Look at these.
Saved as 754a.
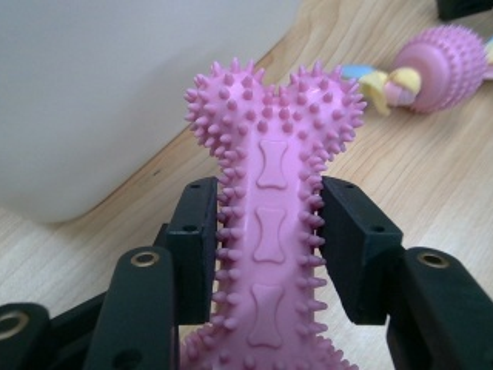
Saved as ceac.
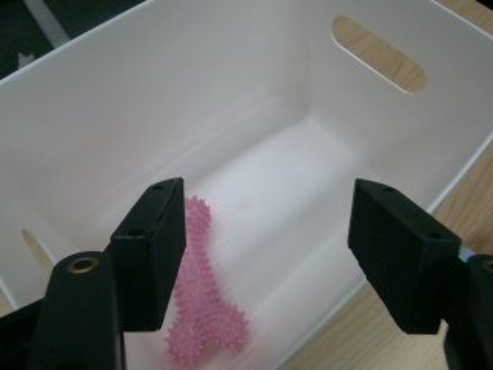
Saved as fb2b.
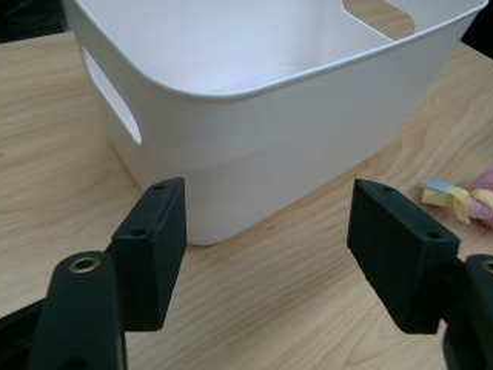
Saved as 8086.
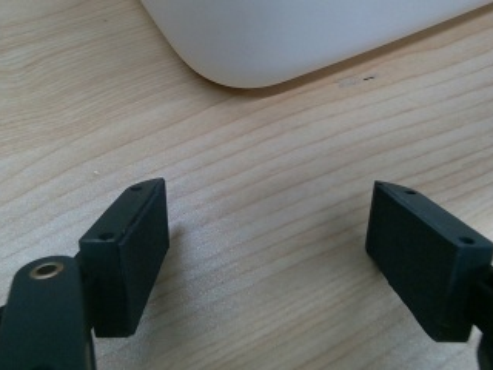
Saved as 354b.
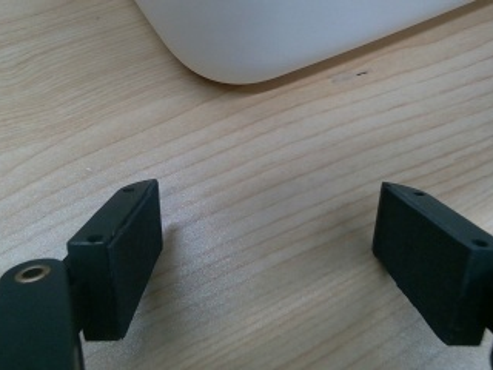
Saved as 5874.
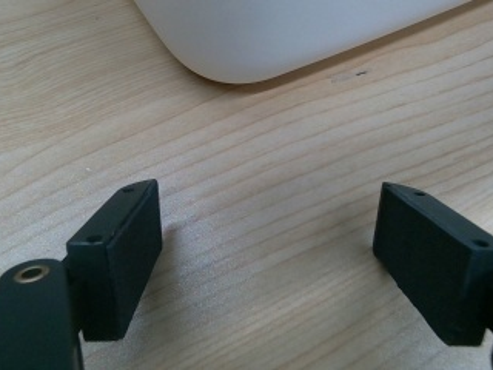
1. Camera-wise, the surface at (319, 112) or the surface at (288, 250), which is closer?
The surface at (288, 250)
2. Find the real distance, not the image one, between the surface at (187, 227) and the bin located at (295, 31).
Approximately 7.6 cm
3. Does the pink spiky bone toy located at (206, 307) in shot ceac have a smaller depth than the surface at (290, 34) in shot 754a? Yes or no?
Yes
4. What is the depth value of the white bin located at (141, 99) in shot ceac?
Approximately 23.6 cm
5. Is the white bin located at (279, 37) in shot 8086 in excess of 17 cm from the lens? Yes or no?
No
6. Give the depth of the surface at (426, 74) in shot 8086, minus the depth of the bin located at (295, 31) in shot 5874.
3.5 cm
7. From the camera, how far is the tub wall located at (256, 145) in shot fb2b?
Approximately 17.3 cm
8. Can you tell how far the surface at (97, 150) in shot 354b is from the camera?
Approximately 12.3 cm
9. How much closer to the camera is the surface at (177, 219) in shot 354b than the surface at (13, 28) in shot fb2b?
142.7 cm
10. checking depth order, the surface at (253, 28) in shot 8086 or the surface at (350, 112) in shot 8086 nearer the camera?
The surface at (253, 28) in shot 8086
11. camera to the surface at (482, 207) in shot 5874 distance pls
Approximately 11.8 cm
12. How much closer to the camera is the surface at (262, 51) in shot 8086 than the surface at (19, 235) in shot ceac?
4.6 cm
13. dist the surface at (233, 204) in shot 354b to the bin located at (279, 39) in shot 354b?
Approximately 5.9 cm
